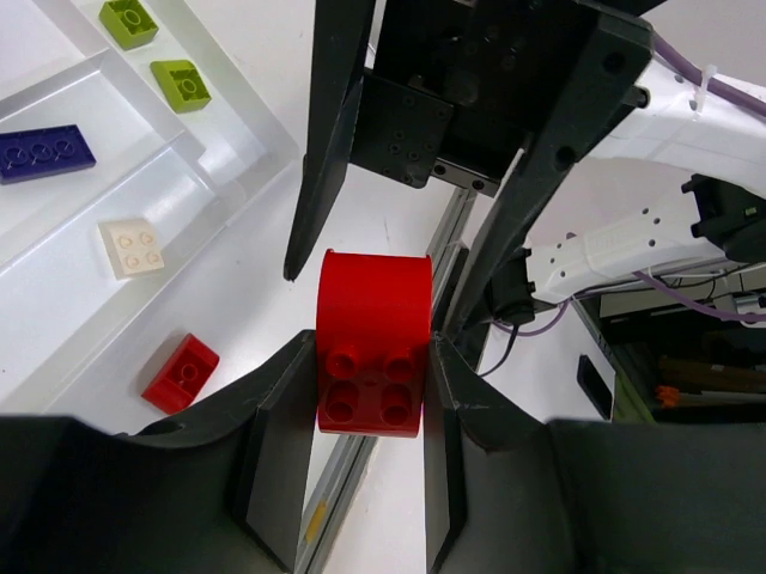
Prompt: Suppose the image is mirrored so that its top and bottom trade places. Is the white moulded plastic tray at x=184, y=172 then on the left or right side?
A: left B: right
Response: A

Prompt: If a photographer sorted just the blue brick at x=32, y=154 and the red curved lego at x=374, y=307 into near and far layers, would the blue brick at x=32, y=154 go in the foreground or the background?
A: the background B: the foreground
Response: A

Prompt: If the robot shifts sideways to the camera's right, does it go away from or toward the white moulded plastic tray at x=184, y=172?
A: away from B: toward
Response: A

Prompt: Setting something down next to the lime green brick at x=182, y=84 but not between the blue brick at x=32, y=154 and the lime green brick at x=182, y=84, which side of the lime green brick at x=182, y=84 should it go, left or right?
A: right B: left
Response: A

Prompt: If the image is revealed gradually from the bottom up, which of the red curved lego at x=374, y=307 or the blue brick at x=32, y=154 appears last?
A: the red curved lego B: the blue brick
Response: B

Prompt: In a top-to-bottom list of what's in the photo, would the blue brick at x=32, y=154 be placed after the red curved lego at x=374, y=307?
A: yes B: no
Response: B

